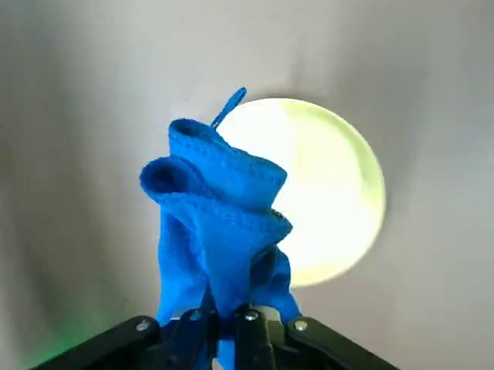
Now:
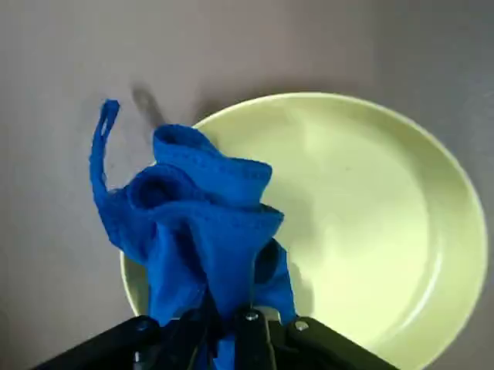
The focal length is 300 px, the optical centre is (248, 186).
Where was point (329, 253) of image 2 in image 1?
[306, 200]
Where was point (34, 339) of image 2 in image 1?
[121, 222]
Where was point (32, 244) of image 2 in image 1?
[134, 163]
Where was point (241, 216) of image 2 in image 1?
moved
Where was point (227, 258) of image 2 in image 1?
moved
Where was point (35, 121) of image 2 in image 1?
[152, 92]
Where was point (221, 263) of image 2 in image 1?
moved
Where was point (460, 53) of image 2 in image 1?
[400, 92]
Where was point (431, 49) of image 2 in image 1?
[383, 87]
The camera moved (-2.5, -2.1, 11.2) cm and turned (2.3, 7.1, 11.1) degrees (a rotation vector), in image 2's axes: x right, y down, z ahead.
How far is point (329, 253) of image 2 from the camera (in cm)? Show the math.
Match in image 1: (306, 200)
Lens distortion: small
Without the rotation = (306, 200) rotated by (-2.3, -7.1, -11.1) degrees = (271, 204)
Shift in x = 271 - 329 = -58 px
Pixels from centre = 271 - 248 = 23 px
Depth = (focal length * move right - pixels from centre * move ahead) / shift = (300 * (-2.5) - 23 * 11.2) / (-58) = (-750 - 257.6) / (-58) = -1007.6 / (-58) = 17.4 cm
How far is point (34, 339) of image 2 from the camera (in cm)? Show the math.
Match in image 1: (121, 222)
Lens distortion: small
Without the rotation = (121, 222) rotated by (-2.3, -7.1, -11.1) degrees = (85, 266)
Shift in y = 266 - 339 = -73 px
Pixels from centre = 266 - 186 = 80 px
Depth = (focal length * move down - pixels from centre * move ahead) / shift = (300 * (-2.1) - 80 * 11.2) / (-73) = (-630 - 896) / (-73) = -1526 / (-73) = 20.9 cm
